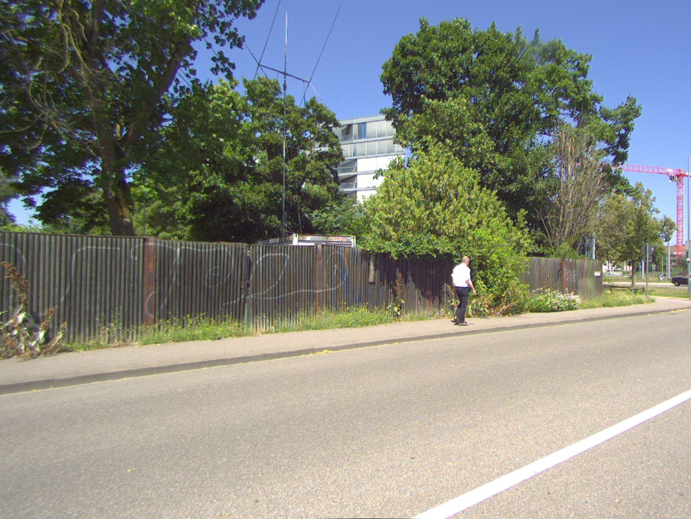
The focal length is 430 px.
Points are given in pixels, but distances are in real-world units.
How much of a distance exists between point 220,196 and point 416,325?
20111 mm

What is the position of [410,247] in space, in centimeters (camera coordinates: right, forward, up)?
(195, 1255, 34)

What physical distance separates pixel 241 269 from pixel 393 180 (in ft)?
30.9

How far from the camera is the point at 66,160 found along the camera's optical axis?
15409 mm

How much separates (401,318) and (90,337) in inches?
293

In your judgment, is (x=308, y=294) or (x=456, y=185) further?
(x=456, y=185)

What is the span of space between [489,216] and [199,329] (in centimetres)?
1057

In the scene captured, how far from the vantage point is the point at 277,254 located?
10.5 m

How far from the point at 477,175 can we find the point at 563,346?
13969 mm

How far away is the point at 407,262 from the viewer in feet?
42.2

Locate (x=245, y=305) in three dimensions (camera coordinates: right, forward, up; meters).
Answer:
(-2.31, 10.10, -1.03)

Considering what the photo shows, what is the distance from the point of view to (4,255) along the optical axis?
25.5 ft

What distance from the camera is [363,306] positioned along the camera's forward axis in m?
11.2

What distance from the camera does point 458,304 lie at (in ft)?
37.4

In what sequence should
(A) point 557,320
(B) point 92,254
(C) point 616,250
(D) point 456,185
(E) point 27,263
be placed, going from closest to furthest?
(E) point 27,263 < (B) point 92,254 < (A) point 557,320 < (D) point 456,185 < (C) point 616,250

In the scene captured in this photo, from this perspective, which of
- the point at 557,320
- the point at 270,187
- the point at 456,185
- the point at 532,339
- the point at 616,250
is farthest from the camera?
the point at 616,250

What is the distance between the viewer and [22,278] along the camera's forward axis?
7.57 m

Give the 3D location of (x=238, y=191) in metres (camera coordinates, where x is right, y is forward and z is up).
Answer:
(-6.71, 27.36, 4.11)

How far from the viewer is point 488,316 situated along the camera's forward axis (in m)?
12.5

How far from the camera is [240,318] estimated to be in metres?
10.1

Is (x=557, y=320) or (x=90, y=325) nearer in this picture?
(x=90, y=325)

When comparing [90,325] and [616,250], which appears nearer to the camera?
[90,325]

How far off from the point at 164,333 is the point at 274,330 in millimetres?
2275
